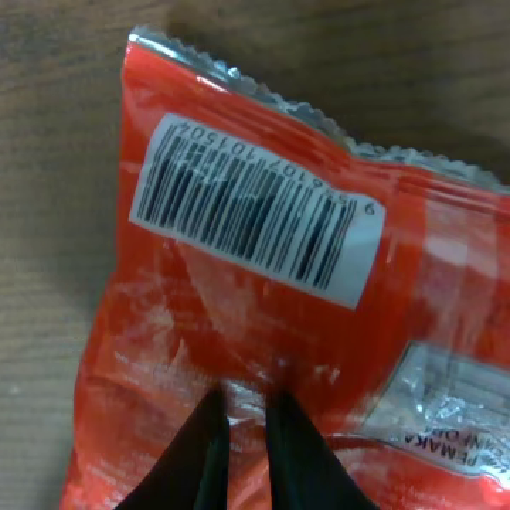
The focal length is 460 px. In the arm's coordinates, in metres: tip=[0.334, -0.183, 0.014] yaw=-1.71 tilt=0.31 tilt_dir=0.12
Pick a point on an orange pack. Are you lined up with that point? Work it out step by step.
Orange pack: at (343, 274)
Where the gripper would land: (239, 418)
Gap right in the picture ~ 0.019 m
Gap up in the picture ~ 0.032 m
Picture right, in the arm's axes = (cos(yaw), sin(yaw)) = (cos(-1.71), sin(-1.71)) = (-0.139, -0.990)
Picture up, in the arm's axes = (-sin(yaw), cos(yaw)) = (0.990, -0.139)
Move = gap right * picture right + gap up * picture up = 0.019 * (-0.139, -0.990) + 0.032 * (0.990, -0.139) = (0.029, -0.023) m
Target = tip + move = (0.334, -0.183) + (0.029, -0.023) = (0.363, -0.206) m
Distance to move = sqrt(0.029**2 + (-0.023)**2) = 0.037 m
Lined up (within 0.02 m)? 0.037 >= 0.02, so no
